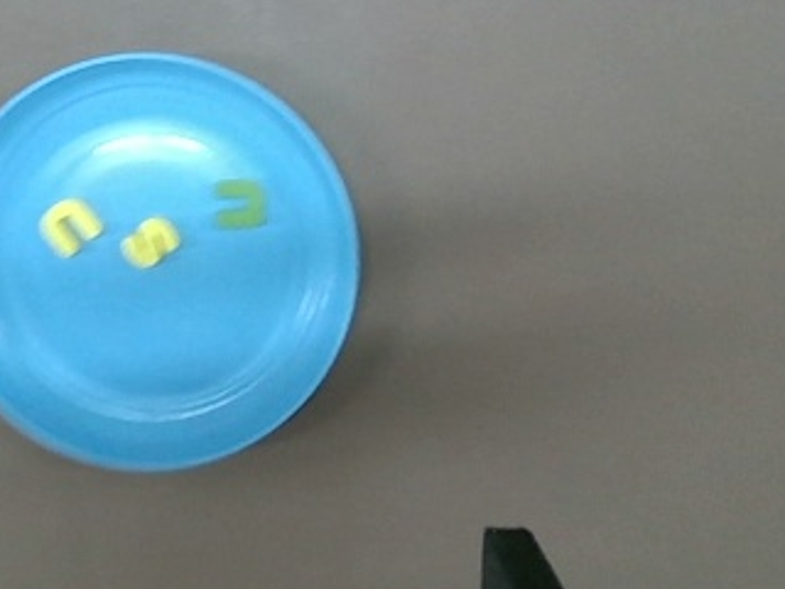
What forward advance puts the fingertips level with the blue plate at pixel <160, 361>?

About 0.298 m along the axis.

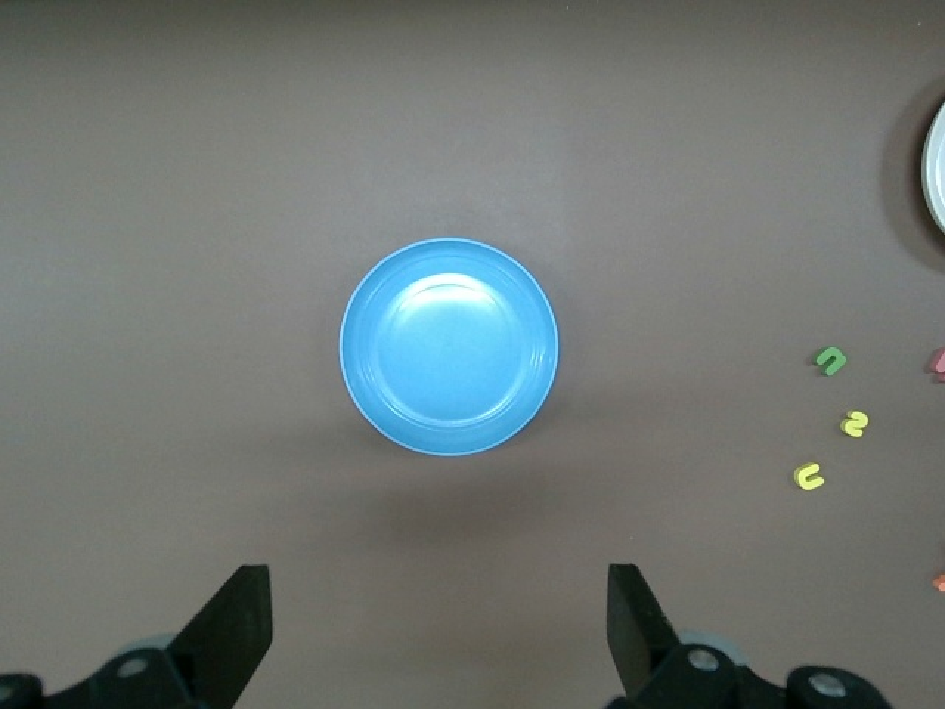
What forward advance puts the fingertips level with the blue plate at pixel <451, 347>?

About 0.375 m along the axis.

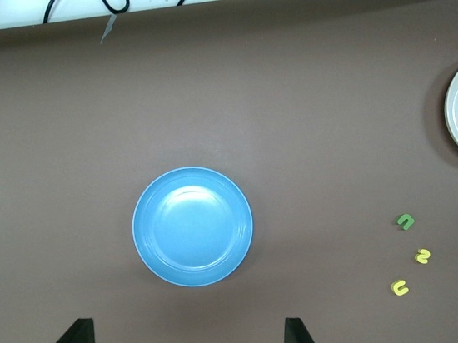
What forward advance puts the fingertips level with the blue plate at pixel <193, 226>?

About 0.383 m along the axis.

